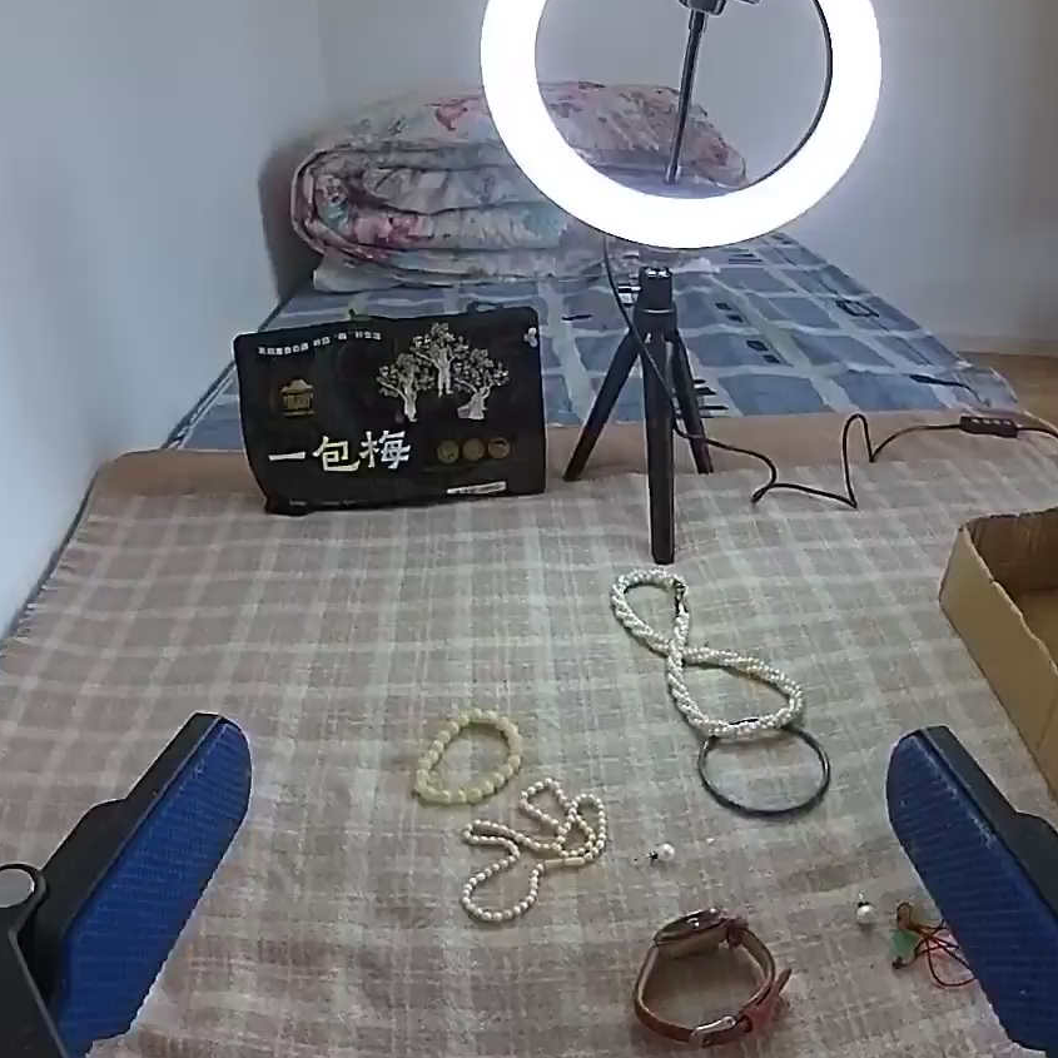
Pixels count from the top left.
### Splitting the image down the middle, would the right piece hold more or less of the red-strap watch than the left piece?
More

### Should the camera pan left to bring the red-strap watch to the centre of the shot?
No

